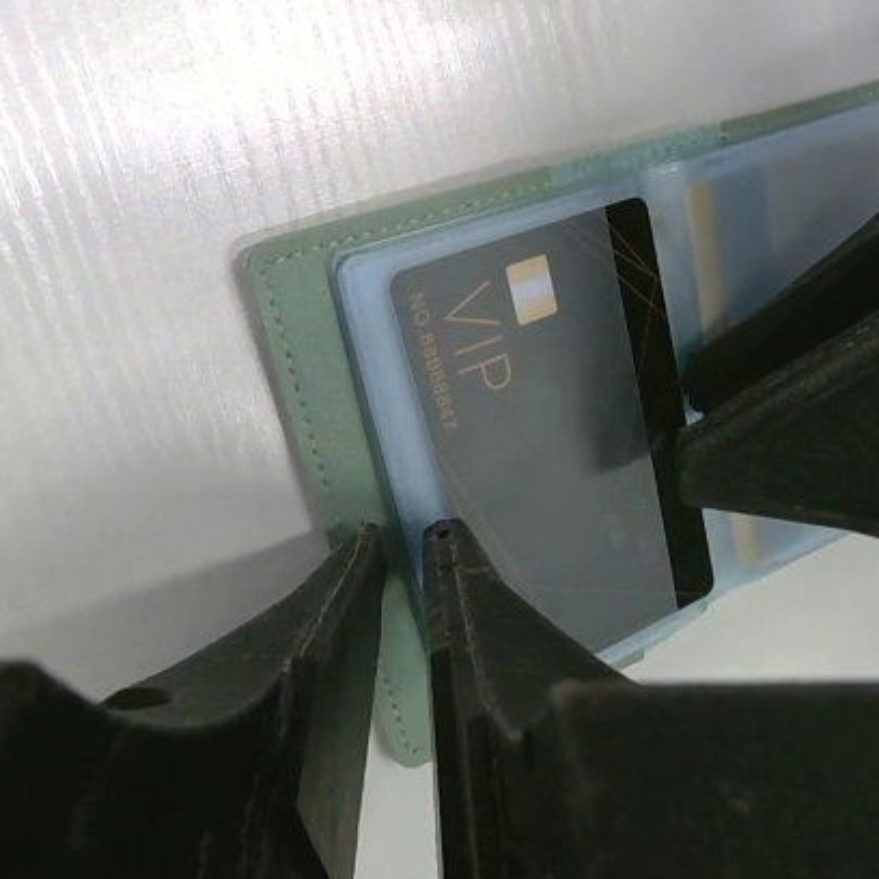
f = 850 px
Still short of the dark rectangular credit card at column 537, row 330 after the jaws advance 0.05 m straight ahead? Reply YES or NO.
NO

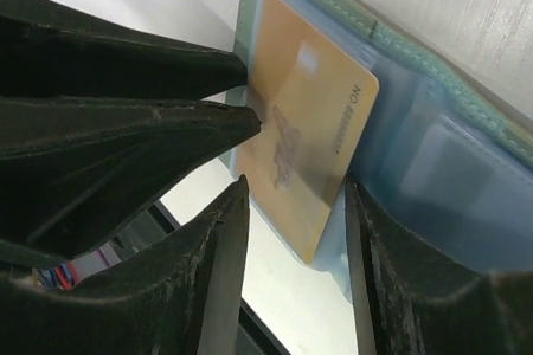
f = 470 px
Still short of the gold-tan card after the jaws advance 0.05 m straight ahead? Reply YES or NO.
NO

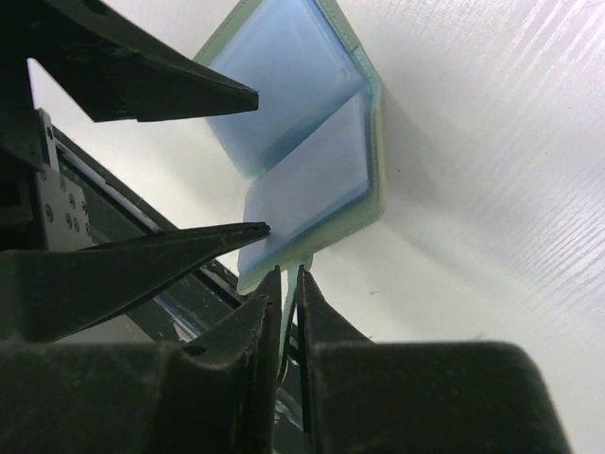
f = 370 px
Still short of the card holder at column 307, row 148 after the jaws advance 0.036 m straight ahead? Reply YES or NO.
YES

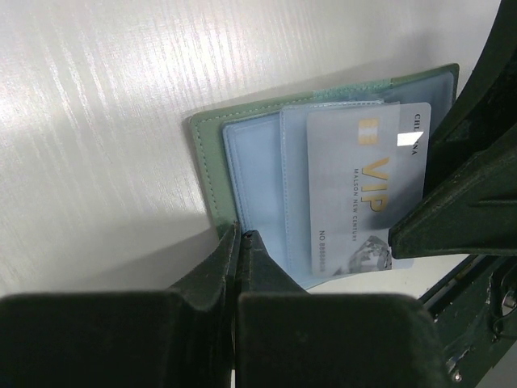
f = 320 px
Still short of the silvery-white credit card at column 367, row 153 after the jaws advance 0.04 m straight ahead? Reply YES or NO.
NO

